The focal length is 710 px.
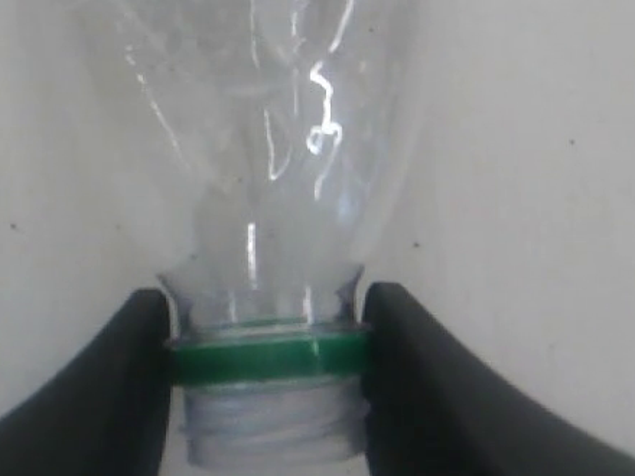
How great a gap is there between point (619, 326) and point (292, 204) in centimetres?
7.2

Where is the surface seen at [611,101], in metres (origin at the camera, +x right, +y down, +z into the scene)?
(0.061, -0.029, 0.155)

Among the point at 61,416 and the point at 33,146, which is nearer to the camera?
the point at 61,416

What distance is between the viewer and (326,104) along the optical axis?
14.1cm

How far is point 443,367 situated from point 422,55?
7.9cm

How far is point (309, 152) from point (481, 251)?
41 mm

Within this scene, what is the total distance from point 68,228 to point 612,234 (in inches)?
4.36

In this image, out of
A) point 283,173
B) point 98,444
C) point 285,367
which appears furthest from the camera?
point 283,173

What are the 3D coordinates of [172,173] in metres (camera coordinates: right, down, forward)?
(-0.029, -0.013, 0.138)

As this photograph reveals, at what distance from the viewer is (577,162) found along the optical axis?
0.502ft

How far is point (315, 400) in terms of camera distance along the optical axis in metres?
0.110

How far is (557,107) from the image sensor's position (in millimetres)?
154

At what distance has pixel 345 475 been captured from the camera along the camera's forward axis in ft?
0.464

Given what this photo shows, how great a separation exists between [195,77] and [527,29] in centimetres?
7.1

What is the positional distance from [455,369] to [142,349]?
0.044 metres

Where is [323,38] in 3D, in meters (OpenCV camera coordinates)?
(0.001, -0.040, 0.143)

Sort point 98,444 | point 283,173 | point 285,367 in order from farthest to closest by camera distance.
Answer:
point 283,173 → point 285,367 → point 98,444

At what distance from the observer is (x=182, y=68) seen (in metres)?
0.140

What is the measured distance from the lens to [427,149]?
0.149m

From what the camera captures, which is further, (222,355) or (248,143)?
(248,143)

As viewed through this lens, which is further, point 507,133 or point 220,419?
point 507,133

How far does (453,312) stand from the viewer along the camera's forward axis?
0.147 m

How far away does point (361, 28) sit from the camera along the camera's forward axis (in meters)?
0.147
